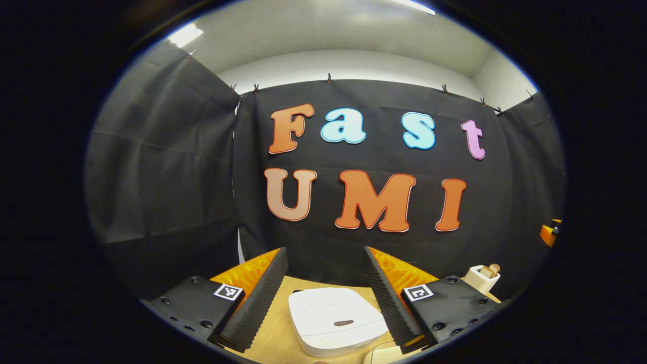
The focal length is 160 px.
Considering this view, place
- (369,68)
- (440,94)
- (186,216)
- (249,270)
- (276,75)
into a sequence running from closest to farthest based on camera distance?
(249,270)
(186,216)
(440,94)
(369,68)
(276,75)

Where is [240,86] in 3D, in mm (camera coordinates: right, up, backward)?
(-628, 834, -891)

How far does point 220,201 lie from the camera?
0.79 metres

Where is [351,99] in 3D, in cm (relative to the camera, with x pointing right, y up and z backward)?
(15.3, 52.8, -77.5)

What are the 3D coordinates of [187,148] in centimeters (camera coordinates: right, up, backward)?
(-66.2, 19.6, -56.0)

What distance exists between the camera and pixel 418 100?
2.232 feet

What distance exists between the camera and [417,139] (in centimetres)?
67.8

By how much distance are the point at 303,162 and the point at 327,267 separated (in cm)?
65.1

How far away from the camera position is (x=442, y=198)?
0.64m

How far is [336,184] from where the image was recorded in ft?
2.51

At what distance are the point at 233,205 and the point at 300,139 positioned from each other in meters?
0.60

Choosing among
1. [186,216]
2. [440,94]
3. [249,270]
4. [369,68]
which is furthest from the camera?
[369,68]

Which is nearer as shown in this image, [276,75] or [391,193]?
[391,193]

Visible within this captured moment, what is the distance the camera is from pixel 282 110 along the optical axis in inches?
33.79

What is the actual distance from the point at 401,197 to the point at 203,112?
115.2 centimetres

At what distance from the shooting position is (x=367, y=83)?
75.4cm

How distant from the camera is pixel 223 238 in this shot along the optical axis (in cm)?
76.5

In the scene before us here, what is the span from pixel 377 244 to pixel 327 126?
728 millimetres

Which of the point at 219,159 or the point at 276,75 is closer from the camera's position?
the point at 219,159

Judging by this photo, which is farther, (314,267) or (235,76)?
(235,76)

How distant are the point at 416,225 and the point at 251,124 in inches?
45.67

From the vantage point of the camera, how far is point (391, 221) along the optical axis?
2.276 ft

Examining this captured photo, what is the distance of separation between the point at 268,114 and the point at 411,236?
3.671 feet
